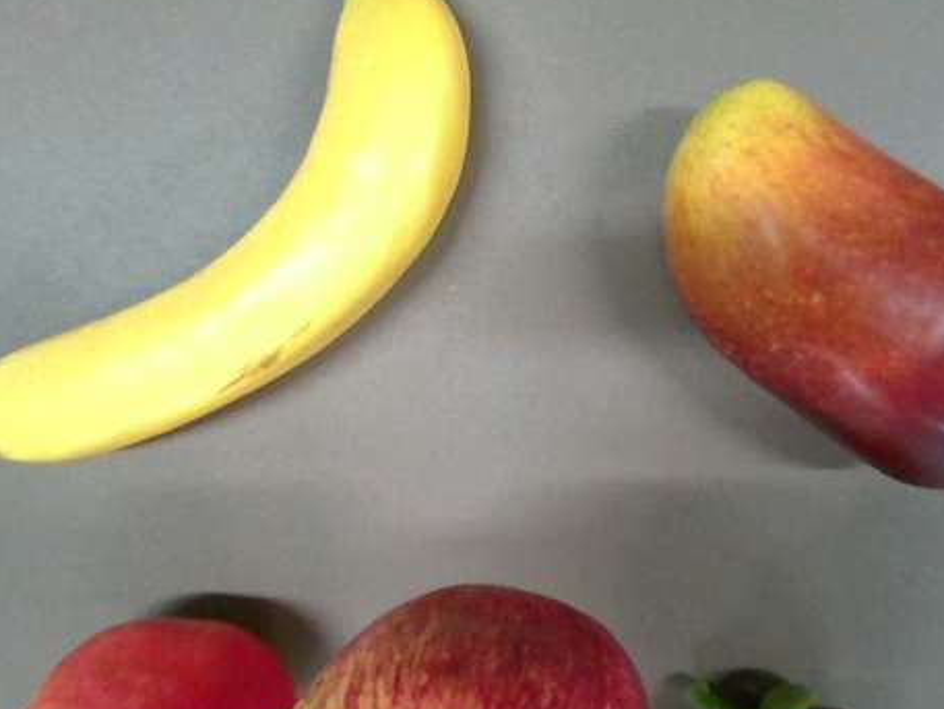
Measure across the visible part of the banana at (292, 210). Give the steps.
Actual span: about 16.3 cm
Opposite edges: (65, 460), (458, 29)
Apparent span = sqrt((458 - 65)^2 + (460 - 29)^2) = 583 px
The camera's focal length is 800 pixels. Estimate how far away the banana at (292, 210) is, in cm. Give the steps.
Depth = focal length * actual span / apparent span = 800 * 16.3 / 583 = 22.4 cm
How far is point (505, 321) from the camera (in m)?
0.246
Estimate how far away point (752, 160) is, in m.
0.188
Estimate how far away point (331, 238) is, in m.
0.206
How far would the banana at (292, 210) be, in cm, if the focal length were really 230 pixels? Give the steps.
Depth = focal length * actual span / apparent span = 230 * 16.3 / 583 = 6.4 cm
